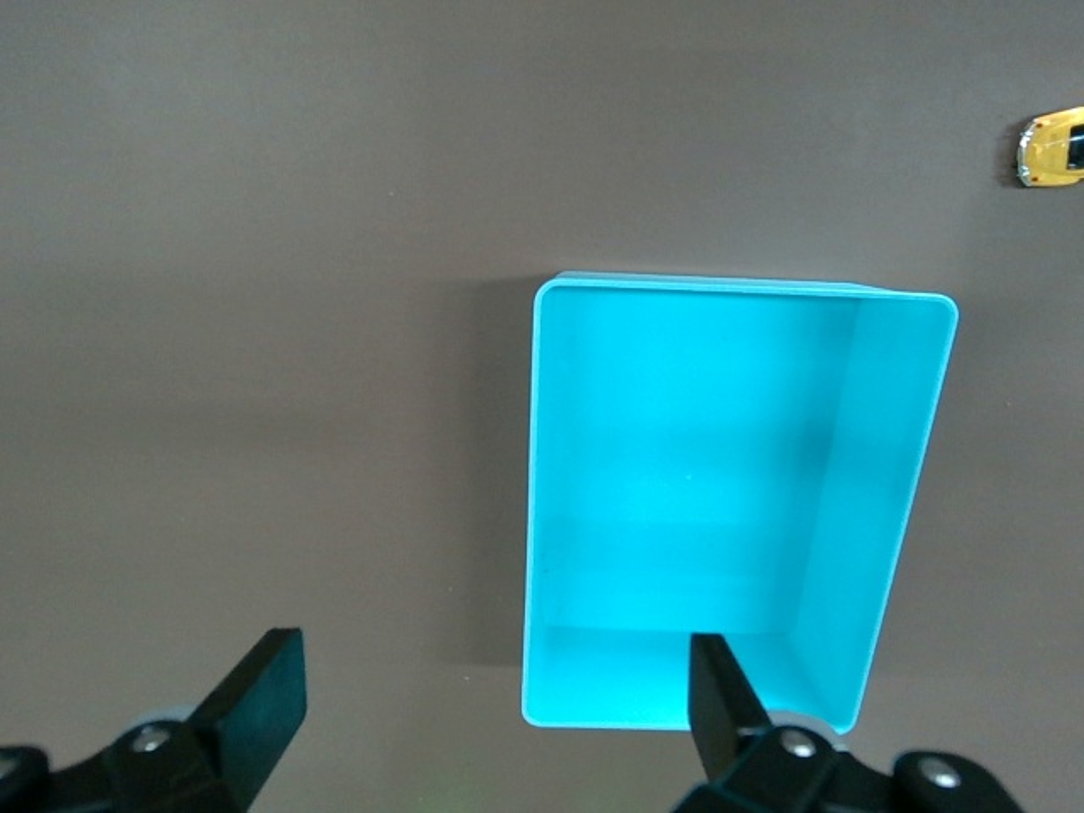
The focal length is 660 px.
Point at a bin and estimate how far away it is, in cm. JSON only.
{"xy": [729, 492], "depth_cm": 51.3}
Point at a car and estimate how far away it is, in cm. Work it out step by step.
Position in the image: (1054, 151)
Opposite edges: (1049, 114), (1049, 187)
Apparent size = 187 - 114 = 73 px
Physical size ≈ 4.5 cm
Distance = focal length * physical size / apparent size = 660 * 4.5 / 73 = 40.7 cm
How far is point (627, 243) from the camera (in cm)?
45.3
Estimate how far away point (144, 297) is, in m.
0.468
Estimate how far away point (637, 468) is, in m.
0.507
